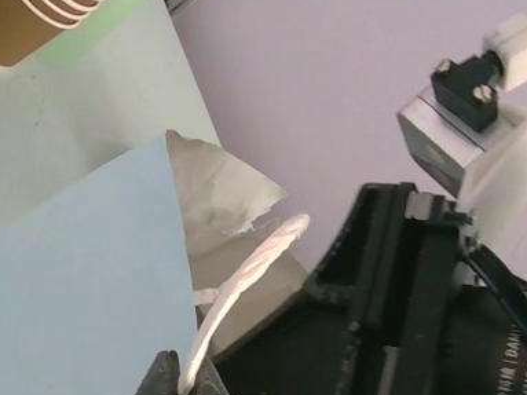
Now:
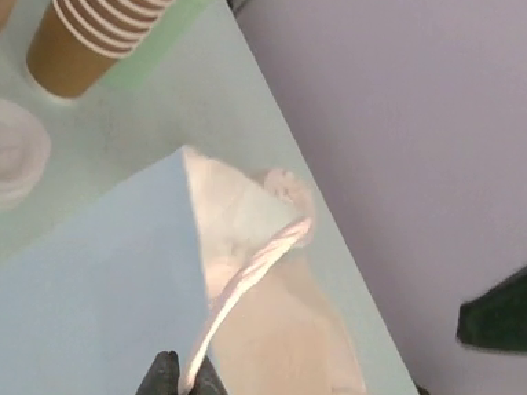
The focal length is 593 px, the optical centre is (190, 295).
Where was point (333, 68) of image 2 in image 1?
[263, 79]
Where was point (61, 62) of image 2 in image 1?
out of view
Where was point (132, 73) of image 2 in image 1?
[71, 50]
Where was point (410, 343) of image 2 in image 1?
hidden
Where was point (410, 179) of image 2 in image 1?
[327, 195]
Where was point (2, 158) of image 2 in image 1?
out of view
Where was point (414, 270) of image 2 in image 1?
hidden
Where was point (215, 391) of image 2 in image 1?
on the gripper
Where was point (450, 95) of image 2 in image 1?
[370, 119]
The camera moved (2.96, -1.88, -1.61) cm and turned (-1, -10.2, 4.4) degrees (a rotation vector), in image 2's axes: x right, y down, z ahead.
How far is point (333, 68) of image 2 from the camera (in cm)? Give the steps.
Same point in image 1: (263, 79)
Lens distortion: small
With the camera's turn undone = (263, 79) rotated by (1, 10.2, -4.4) degrees = (356, 50)
Disparity in x = 356 - 333 = 23 px
Pixels from centre = 356 - 190 = 166 px
Depth = (focal length * move right - pixels from centre * move ahead) / disparity = (593 * 2.96 - 166 * (-1.61)) / 23 = (1755.28 - (-267.26)) / 23 = 2022.54 / 23 = 87.9 cm
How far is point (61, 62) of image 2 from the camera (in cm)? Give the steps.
Same point in image 1: out of view, so can't triangulate
Estimated depth ≈ 54.7 cm
